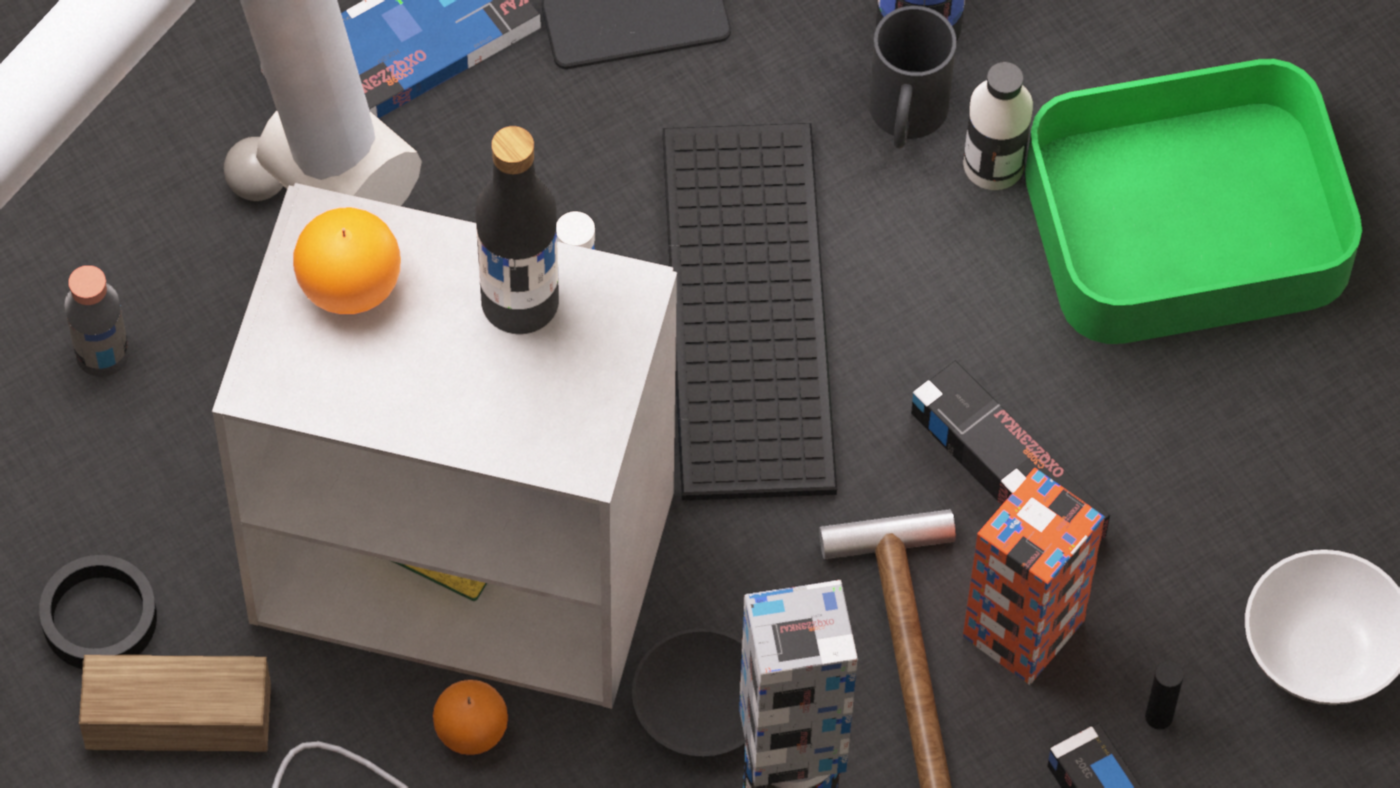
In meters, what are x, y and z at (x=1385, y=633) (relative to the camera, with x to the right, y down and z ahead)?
(0.564, 0.197, 3.848)

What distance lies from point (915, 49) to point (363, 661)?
73.6 cm

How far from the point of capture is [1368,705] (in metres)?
3.838

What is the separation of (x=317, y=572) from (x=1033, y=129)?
0.723m

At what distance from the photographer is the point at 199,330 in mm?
3989

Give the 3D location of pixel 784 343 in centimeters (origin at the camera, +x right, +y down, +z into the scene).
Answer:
(7.2, -4.3, 397.0)

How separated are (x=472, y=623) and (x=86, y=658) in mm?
318

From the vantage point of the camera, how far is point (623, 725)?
382.1 cm

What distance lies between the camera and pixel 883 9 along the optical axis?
409.0 centimetres

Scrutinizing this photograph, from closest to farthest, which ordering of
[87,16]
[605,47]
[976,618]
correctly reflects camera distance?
[87,16] < [976,618] < [605,47]

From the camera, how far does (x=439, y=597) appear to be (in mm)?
3865

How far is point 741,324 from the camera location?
13.052ft

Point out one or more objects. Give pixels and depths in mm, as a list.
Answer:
- box (797, 682): 3401 mm

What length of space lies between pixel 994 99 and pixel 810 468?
35.1 centimetres

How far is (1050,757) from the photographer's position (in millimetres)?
3788

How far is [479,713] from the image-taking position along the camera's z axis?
3.766 metres

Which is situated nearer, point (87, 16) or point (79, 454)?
point (87, 16)

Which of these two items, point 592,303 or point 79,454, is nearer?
point 592,303
